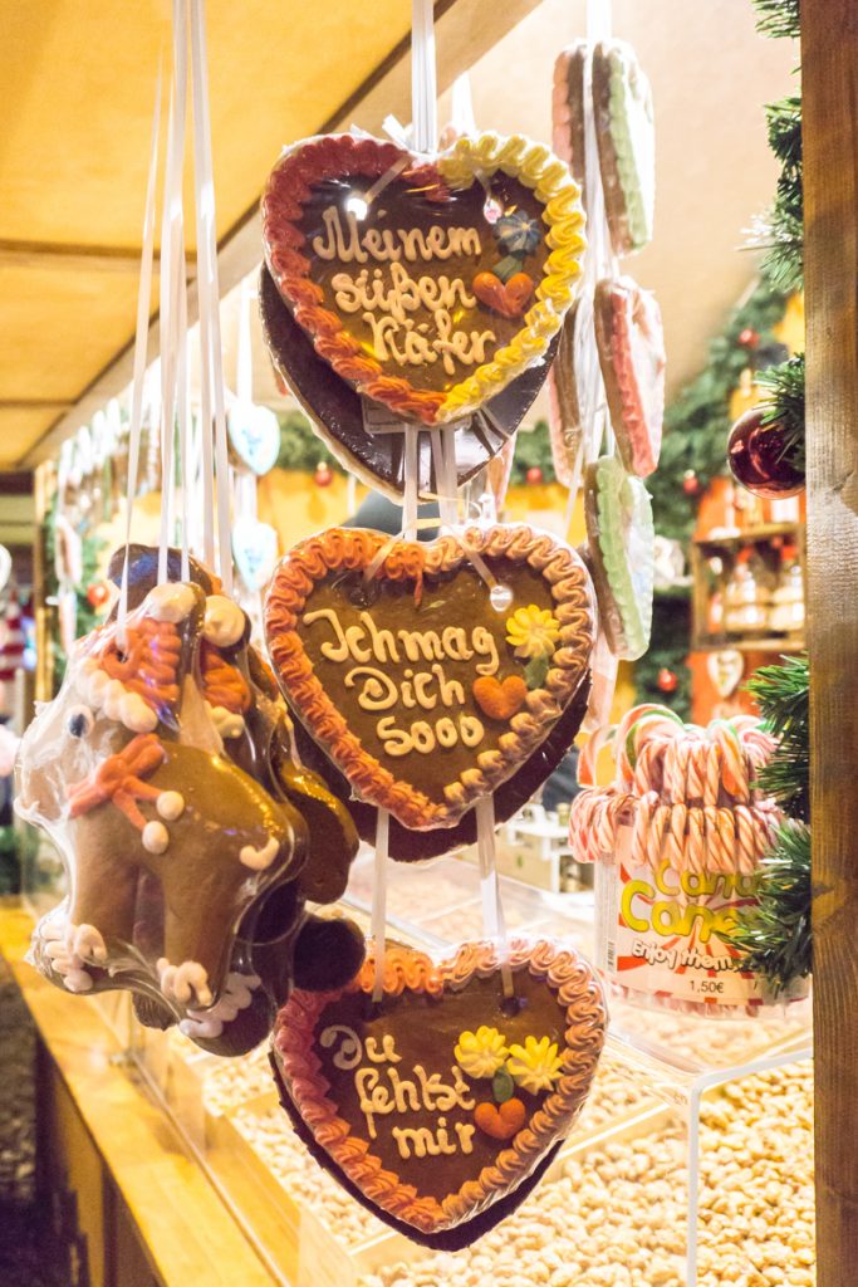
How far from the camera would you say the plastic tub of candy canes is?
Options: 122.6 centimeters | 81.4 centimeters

122.6 centimeters

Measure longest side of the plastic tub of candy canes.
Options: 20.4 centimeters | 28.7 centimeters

20.4 centimeters

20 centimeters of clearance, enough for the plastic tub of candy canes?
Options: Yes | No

Yes

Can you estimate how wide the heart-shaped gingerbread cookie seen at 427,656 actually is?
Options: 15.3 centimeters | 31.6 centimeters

15.3 centimeters

